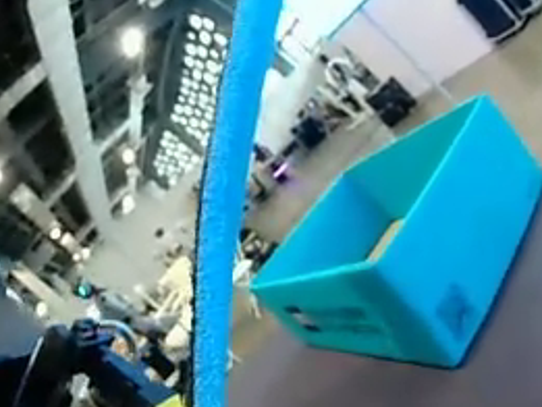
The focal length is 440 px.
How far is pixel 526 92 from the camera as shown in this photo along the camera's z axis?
3.030 metres

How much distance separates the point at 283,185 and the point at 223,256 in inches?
267.52

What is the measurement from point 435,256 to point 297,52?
21.600ft

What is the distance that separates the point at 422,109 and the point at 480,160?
5091 mm

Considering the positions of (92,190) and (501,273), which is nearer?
(501,273)

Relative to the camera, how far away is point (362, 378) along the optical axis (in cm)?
49.4

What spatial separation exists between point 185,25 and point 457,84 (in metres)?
4.287

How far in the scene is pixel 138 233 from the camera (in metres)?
6.661

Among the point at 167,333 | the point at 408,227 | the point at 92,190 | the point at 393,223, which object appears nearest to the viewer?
the point at 408,227

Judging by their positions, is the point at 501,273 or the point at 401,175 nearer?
the point at 501,273

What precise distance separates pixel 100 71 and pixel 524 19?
20.412 feet

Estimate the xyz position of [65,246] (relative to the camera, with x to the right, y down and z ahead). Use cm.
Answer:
(-337.1, 59.2, 665.3)

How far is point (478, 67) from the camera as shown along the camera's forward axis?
15.185ft

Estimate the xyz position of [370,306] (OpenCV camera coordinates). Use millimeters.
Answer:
(100, 98, 419)

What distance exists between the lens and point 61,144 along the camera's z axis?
22.650ft

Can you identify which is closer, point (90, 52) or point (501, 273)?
point (501, 273)

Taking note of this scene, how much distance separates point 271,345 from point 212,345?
2.602 feet

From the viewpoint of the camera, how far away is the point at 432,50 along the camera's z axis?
16.568 feet

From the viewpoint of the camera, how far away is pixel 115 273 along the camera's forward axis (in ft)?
21.183

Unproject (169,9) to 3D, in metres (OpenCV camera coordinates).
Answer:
(-1.529, -3.319, 6.676)

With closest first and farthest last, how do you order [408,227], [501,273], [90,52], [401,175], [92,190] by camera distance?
[408,227] < [501,273] < [401,175] < [90,52] < [92,190]

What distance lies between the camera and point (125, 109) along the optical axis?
726.4 centimetres

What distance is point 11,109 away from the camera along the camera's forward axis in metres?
5.622
